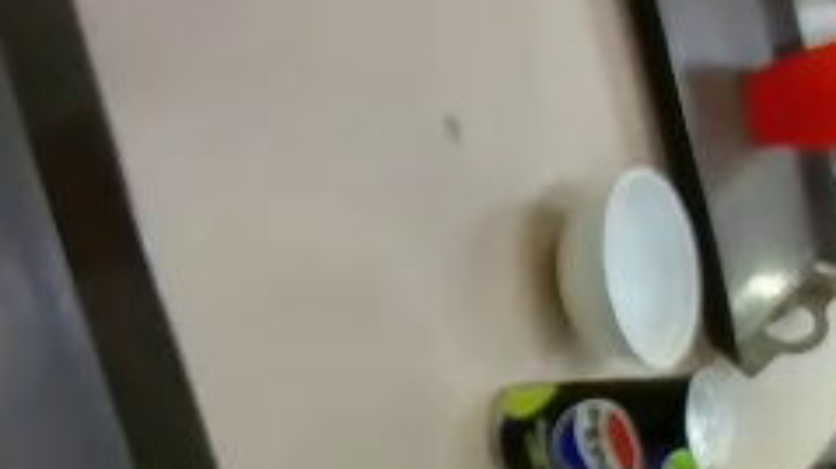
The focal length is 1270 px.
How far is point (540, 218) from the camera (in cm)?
70.4
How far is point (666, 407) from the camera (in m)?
0.59
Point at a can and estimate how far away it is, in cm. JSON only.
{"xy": [641, 425], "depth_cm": 59.5}
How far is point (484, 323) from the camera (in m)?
0.66
